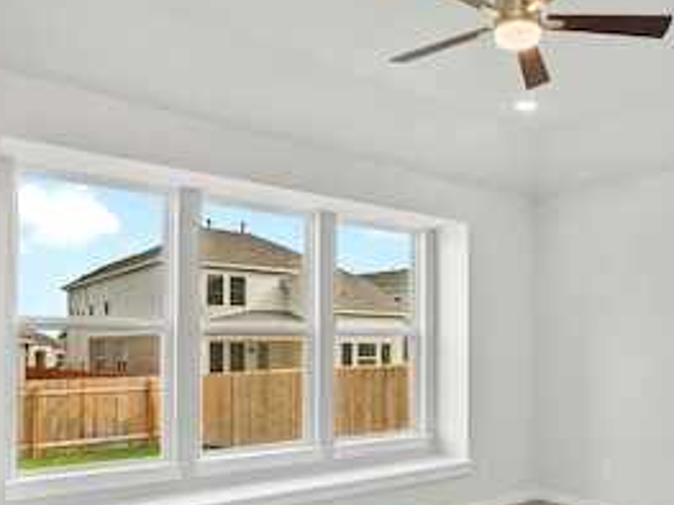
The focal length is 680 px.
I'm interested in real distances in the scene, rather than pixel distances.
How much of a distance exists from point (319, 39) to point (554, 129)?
77.0 inches

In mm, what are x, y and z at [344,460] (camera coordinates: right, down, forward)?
(77, 1435, 4578)

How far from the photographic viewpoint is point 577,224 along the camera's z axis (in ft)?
16.5

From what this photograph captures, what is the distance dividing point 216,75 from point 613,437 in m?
3.46

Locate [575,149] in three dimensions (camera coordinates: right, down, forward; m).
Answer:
(1.71, -0.71, 4.74)

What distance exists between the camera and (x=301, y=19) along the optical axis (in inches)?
133

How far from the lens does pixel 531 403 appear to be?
16.9 ft

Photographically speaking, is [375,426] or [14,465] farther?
[375,426]

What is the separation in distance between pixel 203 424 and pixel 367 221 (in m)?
1.80

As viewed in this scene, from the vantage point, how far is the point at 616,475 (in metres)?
4.47

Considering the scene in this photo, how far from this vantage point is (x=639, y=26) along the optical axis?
2448 millimetres

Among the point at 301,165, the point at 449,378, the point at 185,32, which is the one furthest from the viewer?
the point at 449,378

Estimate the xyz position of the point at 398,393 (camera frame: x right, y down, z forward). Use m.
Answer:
(0.50, 1.08, 5.07)

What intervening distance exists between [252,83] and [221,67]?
19 centimetres

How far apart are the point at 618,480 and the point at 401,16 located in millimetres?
3383

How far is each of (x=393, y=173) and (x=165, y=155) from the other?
150 centimetres

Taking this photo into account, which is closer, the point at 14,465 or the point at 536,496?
the point at 14,465

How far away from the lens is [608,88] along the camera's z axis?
3901mm

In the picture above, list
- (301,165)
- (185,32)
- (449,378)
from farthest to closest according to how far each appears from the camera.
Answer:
(449,378), (301,165), (185,32)

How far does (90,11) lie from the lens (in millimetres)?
3321

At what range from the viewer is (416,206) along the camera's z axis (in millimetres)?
4725

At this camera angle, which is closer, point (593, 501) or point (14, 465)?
point (14, 465)

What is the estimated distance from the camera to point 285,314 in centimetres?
465
